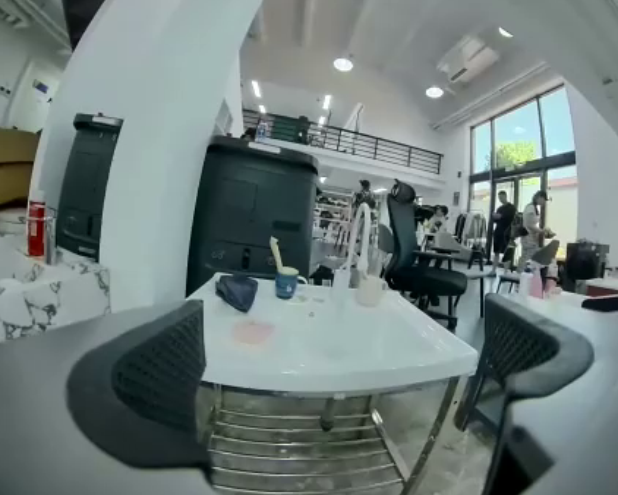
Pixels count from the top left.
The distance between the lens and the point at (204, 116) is 0.686 meters.
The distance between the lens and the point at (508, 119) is 3.595 meters.
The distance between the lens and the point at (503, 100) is 3.291 meters.
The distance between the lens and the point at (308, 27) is 3.789 meters.
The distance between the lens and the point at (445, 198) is 5.879 meters.
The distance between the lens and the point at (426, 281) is 1.290 meters.
